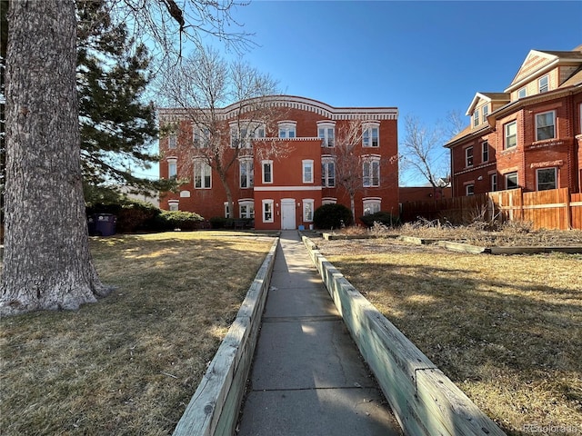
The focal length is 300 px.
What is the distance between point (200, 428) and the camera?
5.52ft

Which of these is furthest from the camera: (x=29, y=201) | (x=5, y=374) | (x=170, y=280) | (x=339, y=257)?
(x=339, y=257)

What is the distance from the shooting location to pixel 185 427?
1691 millimetres

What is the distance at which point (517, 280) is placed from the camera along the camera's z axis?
5074mm

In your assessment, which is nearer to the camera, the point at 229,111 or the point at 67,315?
the point at 67,315

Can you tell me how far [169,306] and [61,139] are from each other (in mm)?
2632

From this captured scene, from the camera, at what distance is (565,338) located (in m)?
2.85

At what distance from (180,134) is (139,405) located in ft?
81.0

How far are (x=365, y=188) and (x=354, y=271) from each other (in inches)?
831

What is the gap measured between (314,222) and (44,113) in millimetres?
18721

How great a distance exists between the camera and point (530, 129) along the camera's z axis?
56.5 feet

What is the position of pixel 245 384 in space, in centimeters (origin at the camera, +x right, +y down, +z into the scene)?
(-42, 157, 284)

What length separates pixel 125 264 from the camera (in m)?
6.88

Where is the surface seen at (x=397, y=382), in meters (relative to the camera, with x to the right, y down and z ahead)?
(0.83, 1.29, 2.36)

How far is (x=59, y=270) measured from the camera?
388cm

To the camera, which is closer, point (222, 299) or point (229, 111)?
point (222, 299)

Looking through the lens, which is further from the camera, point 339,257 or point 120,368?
point 339,257

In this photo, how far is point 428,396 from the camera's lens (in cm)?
189

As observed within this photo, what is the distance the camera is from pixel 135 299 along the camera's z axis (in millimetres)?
4293

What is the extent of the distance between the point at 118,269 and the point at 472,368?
6450mm

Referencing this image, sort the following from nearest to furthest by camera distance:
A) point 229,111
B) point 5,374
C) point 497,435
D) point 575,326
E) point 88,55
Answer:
point 497,435 < point 5,374 < point 575,326 < point 88,55 < point 229,111

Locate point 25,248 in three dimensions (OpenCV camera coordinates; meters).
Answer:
(-3.33, 0.38, 3.78)

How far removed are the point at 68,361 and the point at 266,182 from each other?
2130cm
